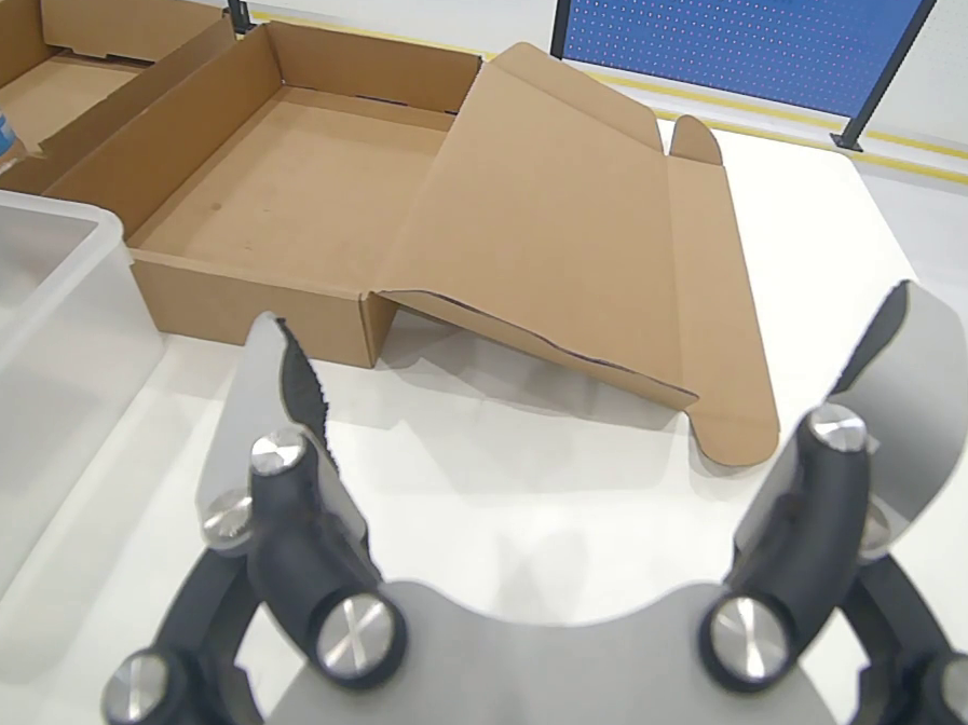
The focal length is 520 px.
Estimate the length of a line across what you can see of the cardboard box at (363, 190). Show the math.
Real span: about 48.1 cm
Edges: (117, 132), (748, 283)
Span in the image = sqrt((748 - 117)^2 + (283 - 132)^2) = 649 px
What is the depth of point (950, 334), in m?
0.09
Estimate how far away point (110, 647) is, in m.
0.21
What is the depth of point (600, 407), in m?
0.33
